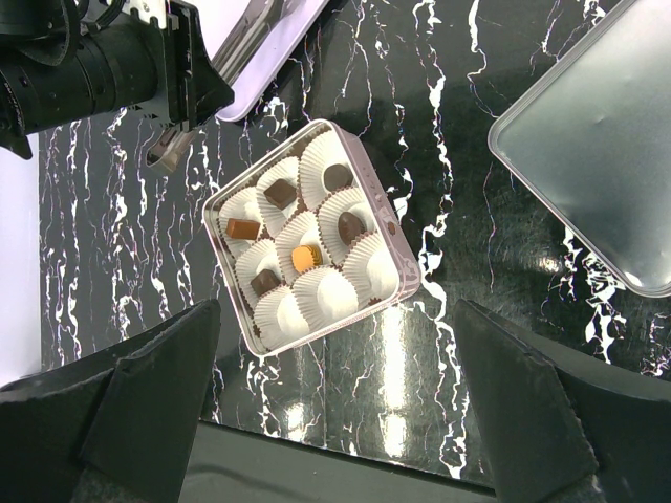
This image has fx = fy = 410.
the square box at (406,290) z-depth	0.363 meters
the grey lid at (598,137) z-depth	0.320 meters
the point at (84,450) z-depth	0.071 meters
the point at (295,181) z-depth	0.435 meters
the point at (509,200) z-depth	0.352 meters
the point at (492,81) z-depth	0.358 meters
